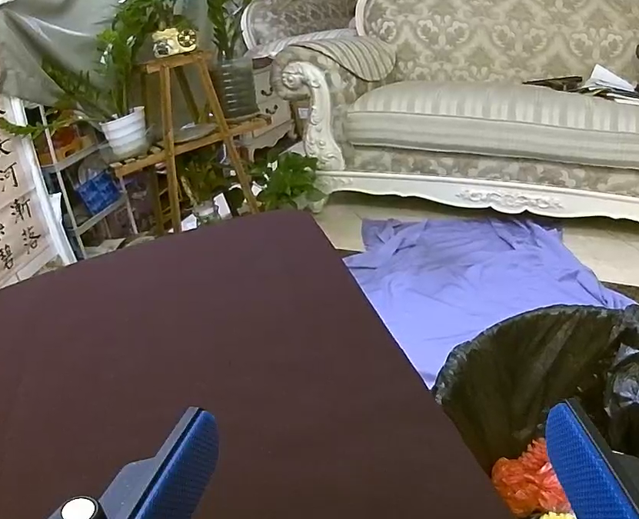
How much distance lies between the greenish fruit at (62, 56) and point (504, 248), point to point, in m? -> I don't see a greenish fruit.
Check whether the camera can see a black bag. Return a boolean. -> True
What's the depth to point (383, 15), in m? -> Seen from the camera, point (383, 15) lies at a depth of 2.11 m.
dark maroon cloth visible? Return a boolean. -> True
